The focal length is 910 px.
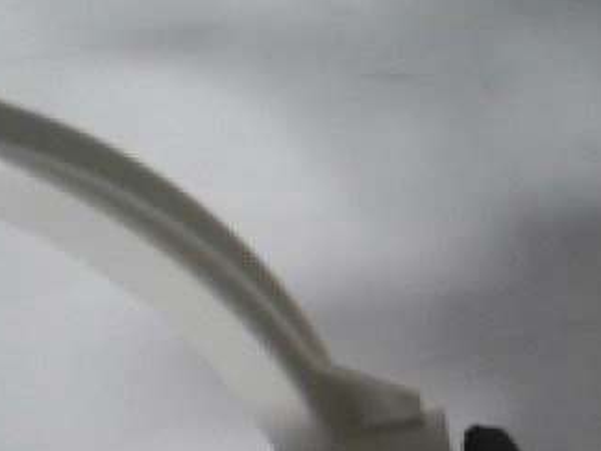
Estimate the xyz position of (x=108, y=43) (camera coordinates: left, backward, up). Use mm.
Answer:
(34, -169, 32)

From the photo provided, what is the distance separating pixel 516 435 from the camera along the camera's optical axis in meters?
0.174

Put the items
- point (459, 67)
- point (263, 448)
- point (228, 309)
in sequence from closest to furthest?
point (228, 309), point (459, 67), point (263, 448)

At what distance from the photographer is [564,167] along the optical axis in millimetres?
161

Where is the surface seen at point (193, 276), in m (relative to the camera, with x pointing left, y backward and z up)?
(0.010, -0.085, -0.005)

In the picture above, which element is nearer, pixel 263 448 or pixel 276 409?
pixel 276 409

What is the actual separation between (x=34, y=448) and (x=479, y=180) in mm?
104

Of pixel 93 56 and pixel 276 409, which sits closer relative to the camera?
pixel 276 409

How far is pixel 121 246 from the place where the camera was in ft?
0.280

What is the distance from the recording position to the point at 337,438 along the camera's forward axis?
0.293 ft

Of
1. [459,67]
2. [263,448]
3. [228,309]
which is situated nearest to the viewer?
[228,309]

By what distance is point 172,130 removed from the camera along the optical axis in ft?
0.560

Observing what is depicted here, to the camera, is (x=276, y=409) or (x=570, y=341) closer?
(x=276, y=409)

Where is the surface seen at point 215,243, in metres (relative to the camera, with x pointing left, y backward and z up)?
(0.008, -0.091, -0.002)

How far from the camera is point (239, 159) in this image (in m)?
0.170

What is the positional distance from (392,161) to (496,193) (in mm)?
20

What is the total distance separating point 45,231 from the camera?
0.283 ft

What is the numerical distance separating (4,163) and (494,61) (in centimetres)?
9.9

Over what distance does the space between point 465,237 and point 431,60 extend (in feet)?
0.108

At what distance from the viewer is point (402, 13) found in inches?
6.30

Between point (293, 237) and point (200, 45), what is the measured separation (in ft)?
0.126

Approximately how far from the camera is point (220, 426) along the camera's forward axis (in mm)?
182

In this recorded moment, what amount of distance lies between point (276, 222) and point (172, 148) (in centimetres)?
2.3
